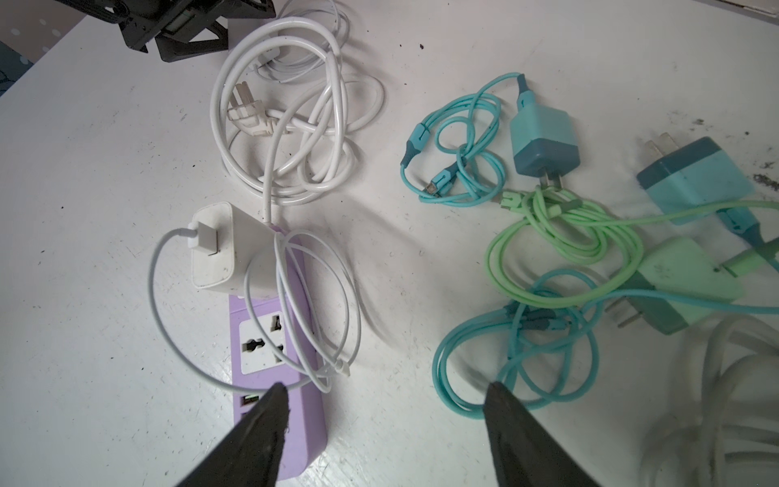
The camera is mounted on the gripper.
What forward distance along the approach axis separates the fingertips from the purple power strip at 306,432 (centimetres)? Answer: 4.1 centimetres or so.
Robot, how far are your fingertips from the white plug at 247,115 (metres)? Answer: The fingertips are 0.261 metres from the white plug at 247,115.
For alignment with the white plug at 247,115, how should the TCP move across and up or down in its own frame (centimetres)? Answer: The alignment correction needed for the white plug at 247,115 in the gripper's own frame is 12.8 centimetres to the left and 6.9 centimetres up.
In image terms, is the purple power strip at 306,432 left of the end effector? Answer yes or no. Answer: yes
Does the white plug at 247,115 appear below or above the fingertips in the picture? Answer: In the picture, the white plug at 247,115 is above the fingertips.
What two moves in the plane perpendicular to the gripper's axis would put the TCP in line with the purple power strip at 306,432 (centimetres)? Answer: The sideways and vertical offset from the gripper's axis to the purple power strip at 306,432 is 5.0 centimetres to the left and 9.1 centimetres down.
